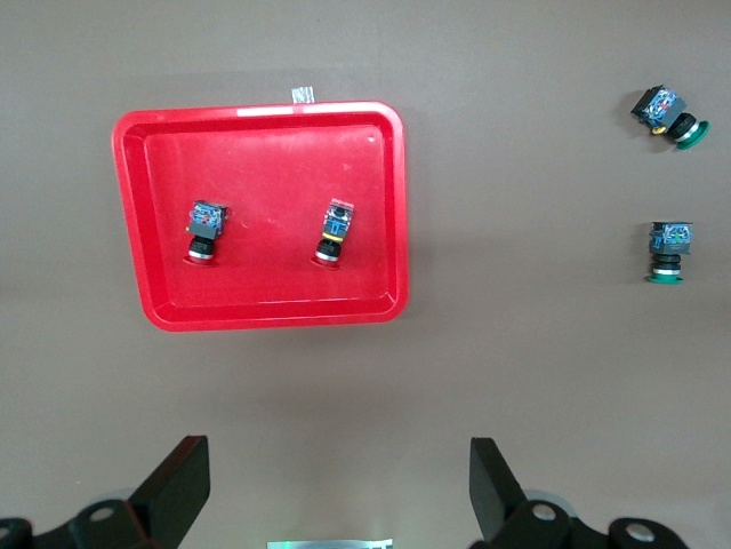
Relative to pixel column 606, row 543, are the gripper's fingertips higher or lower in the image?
Higher
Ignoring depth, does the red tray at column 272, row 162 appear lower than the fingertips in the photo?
No
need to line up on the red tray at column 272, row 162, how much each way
Left by 0.107 metres, up by 0.169 metres
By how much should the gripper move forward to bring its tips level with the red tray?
0.384 metres
